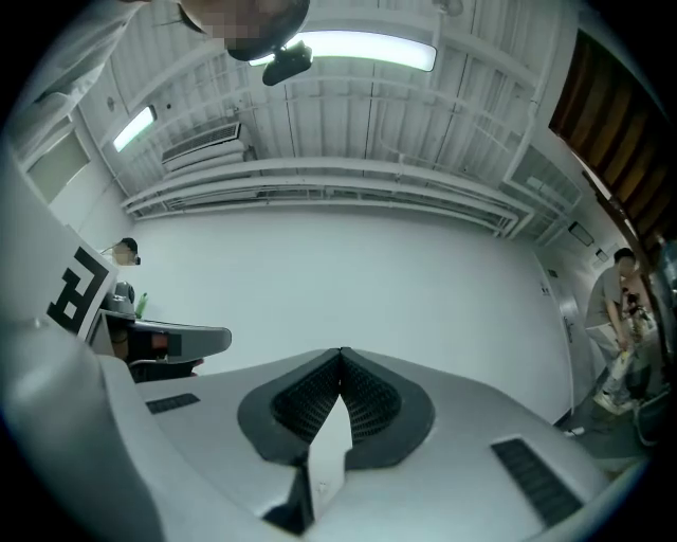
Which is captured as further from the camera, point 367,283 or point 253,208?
point 253,208

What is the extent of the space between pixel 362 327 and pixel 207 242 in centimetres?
166.8

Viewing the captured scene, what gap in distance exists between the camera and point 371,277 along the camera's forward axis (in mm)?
1142

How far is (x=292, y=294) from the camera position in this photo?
1.066 meters

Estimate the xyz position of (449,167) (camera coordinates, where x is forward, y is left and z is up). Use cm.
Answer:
(125.7, -111.2, 103.5)

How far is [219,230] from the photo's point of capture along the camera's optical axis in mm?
1451

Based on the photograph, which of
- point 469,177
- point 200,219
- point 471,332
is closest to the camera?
point 471,332

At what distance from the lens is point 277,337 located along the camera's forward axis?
90.5 centimetres

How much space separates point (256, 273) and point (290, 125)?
1370mm

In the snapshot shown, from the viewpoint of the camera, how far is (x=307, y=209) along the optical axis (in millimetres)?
1595

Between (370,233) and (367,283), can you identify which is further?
(370,233)

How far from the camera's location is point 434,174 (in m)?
1.088

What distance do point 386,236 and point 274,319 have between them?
3.684 ft

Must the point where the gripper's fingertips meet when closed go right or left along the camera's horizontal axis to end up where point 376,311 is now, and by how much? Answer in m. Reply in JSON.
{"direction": "right", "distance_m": 0.248}

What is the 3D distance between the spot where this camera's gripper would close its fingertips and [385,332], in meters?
0.931

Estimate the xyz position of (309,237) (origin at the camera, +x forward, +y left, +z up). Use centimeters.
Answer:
(136.5, 25.8, 28.5)

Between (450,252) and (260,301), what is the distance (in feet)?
5.343

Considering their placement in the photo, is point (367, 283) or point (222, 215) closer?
point (367, 283)

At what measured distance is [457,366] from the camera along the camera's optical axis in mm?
778

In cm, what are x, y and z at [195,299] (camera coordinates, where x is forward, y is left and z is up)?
(102.4, 116.5, -23.4)

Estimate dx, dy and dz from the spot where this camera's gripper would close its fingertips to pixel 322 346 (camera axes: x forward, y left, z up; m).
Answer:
(0.777, 0.092, -0.398)

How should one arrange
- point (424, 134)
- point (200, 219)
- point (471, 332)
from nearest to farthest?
1. point (471, 332)
2. point (424, 134)
3. point (200, 219)

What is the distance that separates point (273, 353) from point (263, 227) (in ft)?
3.770

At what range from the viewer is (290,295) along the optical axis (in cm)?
106.1

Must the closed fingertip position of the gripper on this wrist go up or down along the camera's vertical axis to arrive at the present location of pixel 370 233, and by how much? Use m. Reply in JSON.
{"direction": "up", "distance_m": 0.383}

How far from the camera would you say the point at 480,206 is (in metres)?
1.214

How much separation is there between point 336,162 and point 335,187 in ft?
0.899
